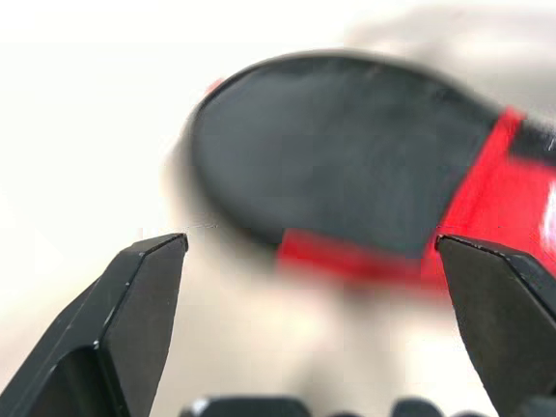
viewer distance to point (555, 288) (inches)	3
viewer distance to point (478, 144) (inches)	8
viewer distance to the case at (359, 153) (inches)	8
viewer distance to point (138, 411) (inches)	3
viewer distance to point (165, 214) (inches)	7
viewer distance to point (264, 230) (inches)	6
